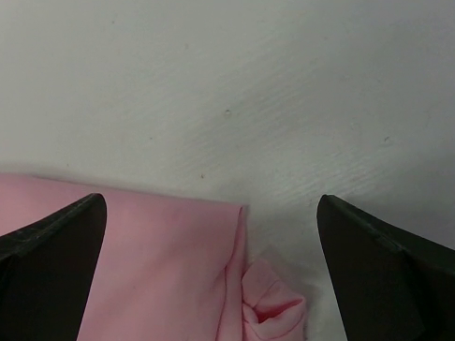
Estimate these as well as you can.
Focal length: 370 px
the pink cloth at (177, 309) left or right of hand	left
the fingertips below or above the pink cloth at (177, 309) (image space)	above
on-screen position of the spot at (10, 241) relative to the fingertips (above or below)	below
